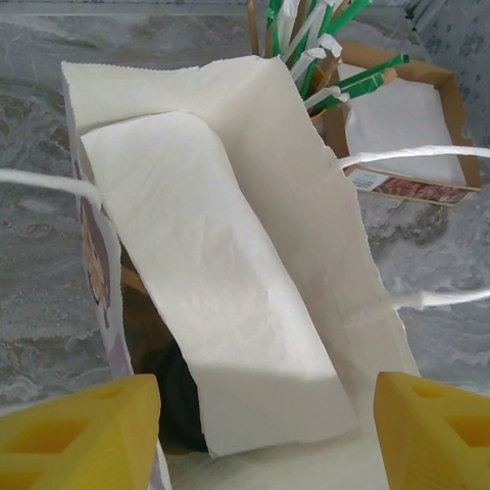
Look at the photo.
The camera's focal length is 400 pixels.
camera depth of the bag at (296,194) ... 23.8cm
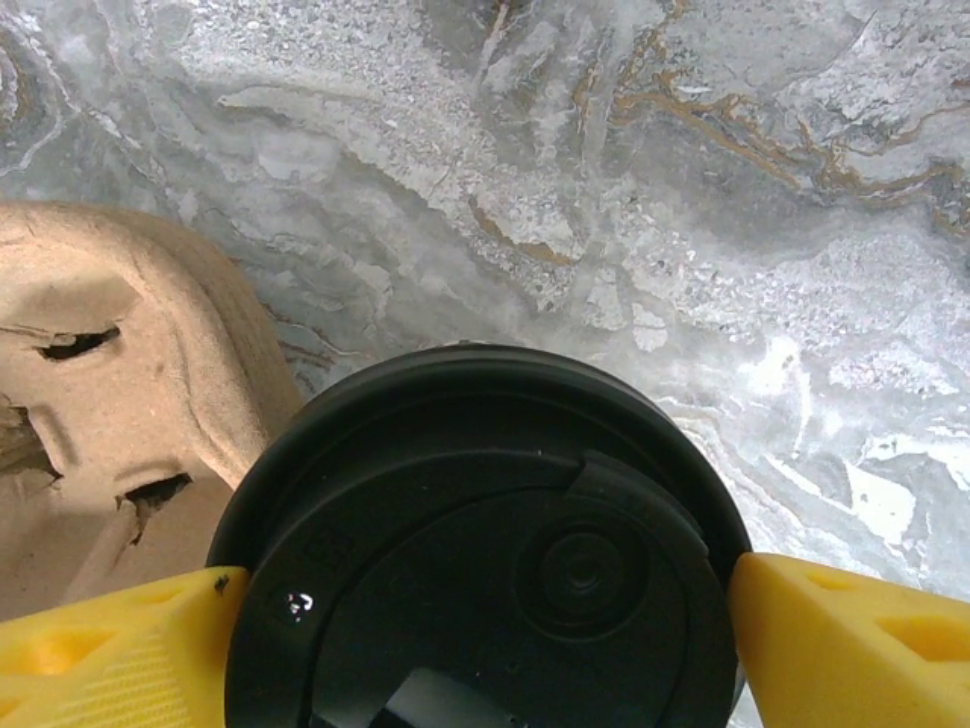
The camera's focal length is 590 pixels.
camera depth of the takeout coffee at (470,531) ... 7.9cm
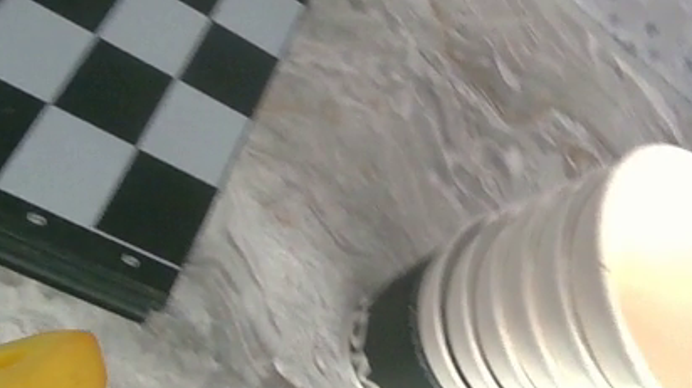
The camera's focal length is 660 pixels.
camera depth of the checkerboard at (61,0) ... 29.8cm
